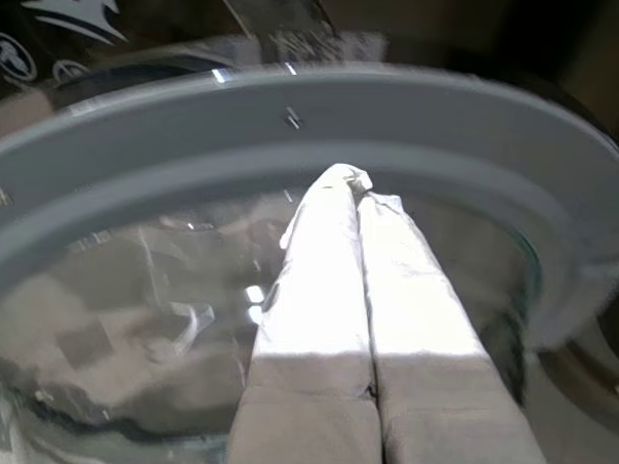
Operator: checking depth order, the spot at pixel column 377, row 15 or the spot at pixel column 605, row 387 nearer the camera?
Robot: the spot at pixel column 377, row 15
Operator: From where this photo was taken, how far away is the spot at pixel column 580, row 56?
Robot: 41 centimeters
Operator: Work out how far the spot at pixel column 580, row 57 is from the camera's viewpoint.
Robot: 41 centimeters
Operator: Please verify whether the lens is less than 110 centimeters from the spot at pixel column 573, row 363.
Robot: yes
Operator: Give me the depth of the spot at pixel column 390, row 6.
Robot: 42 centimeters
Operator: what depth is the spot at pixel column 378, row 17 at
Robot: 43 centimeters
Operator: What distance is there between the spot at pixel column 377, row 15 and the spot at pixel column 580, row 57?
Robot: 13 centimeters
